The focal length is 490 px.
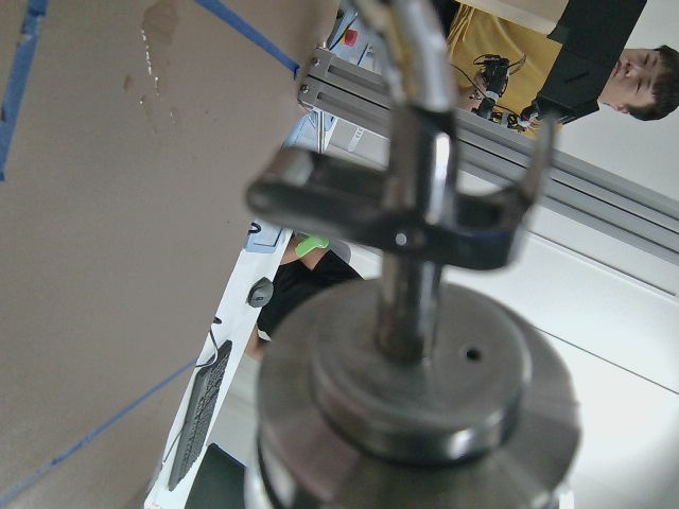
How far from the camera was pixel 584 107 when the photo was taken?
1098 mm

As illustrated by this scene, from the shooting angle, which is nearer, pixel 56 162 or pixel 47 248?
pixel 56 162

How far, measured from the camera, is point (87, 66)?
261 millimetres

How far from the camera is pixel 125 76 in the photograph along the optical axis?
293 mm

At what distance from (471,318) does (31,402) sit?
347 millimetres

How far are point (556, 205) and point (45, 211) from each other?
486 mm

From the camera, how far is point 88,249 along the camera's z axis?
0.34 meters

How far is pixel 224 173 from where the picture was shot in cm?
49.1

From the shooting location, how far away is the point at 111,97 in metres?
0.29

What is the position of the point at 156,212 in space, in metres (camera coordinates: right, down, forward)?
(-0.150, -0.033, 0.398)

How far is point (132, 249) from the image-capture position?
0.39 meters

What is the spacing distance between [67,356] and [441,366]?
1.118 ft

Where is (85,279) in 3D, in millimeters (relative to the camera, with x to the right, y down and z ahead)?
(-181, 19, 347)

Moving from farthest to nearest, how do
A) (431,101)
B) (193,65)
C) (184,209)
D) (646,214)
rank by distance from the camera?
(646,214) > (184,209) > (193,65) > (431,101)

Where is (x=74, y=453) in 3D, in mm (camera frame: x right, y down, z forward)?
(-247, 186, 454)

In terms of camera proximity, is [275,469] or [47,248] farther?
[47,248]

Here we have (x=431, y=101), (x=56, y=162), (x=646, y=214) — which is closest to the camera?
(x=431, y=101)

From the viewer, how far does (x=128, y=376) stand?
49.2cm

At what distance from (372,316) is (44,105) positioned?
0.21 m

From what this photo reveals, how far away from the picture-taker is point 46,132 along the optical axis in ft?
0.83

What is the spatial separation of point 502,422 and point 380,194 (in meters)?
0.06

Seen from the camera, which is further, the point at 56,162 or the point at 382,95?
the point at 382,95

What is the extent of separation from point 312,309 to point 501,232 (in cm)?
5.9
